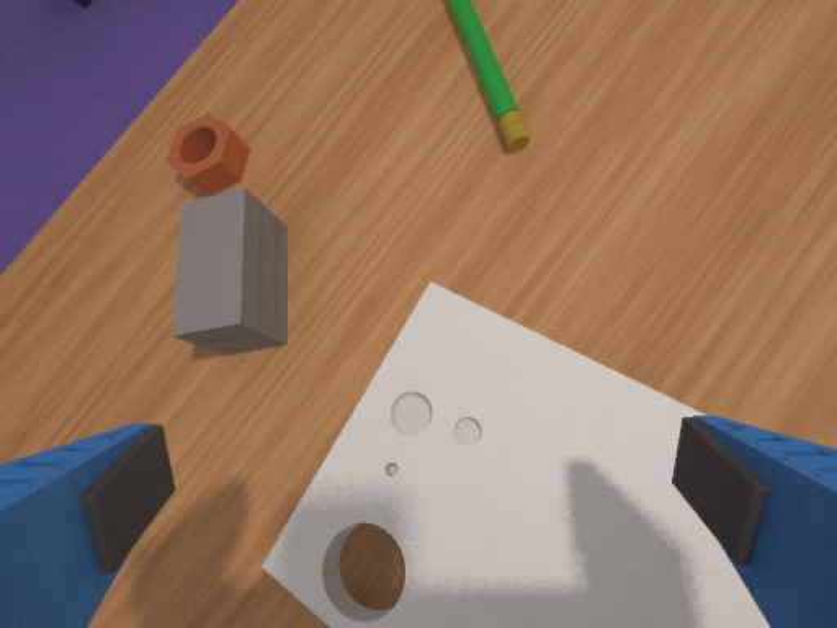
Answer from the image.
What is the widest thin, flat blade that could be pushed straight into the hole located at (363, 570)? 2.9 centimeters
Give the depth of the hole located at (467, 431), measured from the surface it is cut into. 0.4 centimeters
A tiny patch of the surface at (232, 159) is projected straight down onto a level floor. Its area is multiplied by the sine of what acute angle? 0°
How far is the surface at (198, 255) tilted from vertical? 90°
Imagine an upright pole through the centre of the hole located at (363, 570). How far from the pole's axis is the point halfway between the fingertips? 5.2 centimeters
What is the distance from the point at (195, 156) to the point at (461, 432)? 19.3 centimeters
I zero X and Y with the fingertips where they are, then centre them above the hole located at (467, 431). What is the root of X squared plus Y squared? 1.0 centimeters
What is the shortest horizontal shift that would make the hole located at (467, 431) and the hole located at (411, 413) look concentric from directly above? 2.1 centimeters
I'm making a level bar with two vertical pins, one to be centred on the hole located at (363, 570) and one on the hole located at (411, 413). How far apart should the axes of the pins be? 5.3 centimeters
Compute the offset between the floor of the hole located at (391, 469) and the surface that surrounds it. 0.6 centimeters
